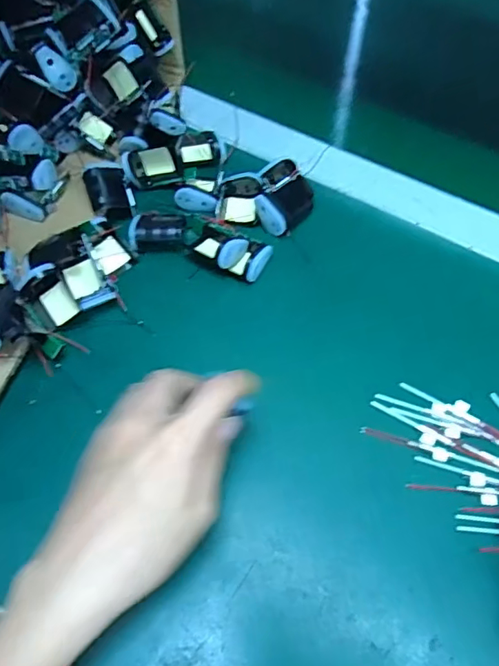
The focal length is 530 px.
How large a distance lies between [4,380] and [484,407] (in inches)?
13.05

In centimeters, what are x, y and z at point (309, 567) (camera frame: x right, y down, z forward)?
(3.6, 14.1, 31.7)

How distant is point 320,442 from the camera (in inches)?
13.86

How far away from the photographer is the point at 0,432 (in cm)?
35.7

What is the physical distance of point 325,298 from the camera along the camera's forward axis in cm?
41.1

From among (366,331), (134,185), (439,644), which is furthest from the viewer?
(134,185)

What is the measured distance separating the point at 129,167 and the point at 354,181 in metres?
0.195

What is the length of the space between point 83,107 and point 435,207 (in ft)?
1.023

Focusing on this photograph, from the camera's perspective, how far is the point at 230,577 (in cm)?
31.6

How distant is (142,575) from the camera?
9.35 inches

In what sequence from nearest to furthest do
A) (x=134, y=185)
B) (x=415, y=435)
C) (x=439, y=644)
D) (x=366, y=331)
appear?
(x=439, y=644) < (x=415, y=435) < (x=366, y=331) < (x=134, y=185)

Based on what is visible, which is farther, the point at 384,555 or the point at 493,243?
the point at 493,243

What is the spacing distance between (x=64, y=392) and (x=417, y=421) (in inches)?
9.74

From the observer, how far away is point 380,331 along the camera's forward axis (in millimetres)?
397

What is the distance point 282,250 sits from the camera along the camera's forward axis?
0.430 m

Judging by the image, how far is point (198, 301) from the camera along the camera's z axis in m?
0.412

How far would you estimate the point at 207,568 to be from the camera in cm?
31.8

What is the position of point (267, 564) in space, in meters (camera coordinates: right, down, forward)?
(0.011, 0.140, 0.318)

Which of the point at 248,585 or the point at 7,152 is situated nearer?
the point at 248,585

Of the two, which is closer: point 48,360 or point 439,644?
point 439,644

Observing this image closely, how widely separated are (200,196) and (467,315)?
0.236 metres

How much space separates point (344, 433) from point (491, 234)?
221mm

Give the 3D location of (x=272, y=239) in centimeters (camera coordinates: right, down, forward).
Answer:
(1.9, -7.8, 43.9)
